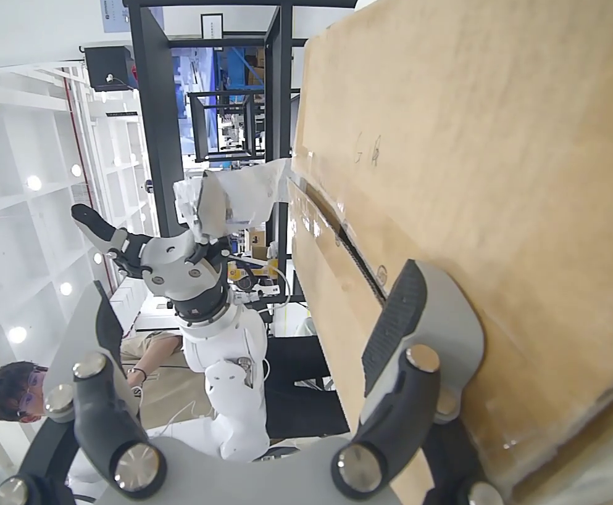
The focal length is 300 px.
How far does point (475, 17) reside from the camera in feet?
0.268

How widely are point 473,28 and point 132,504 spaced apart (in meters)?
0.136

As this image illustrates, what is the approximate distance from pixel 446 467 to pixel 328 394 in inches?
35.01

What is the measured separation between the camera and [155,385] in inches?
30.63

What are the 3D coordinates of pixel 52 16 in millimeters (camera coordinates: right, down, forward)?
(-2515, -2374, 2440)

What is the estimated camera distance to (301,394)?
2.830 feet

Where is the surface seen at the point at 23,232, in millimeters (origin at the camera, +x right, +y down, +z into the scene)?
(-3599, -233, 3269)

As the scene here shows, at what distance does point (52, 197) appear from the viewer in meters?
3.761

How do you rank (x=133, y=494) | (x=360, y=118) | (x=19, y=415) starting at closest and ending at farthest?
(x=133, y=494) → (x=360, y=118) → (x=19, y=415)

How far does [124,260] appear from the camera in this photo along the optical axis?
26.3 centimetres

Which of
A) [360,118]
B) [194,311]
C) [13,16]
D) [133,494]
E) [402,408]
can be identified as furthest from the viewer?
[13,16]

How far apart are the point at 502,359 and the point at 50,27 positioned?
422.2 cm

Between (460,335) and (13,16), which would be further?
(13,16)

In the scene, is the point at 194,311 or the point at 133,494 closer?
the point at 133,494

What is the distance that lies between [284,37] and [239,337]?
2.228 ft

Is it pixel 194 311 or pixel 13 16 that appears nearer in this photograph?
pixel 194 311

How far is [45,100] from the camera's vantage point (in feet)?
11.728

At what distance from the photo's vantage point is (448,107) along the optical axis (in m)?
0.096

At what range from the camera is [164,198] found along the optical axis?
2.382 ft

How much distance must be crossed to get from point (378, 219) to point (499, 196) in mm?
64

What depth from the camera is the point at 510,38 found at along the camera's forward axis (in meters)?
0.073

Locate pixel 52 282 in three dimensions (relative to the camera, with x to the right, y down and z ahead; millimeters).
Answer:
(-3544, 451, 3700)
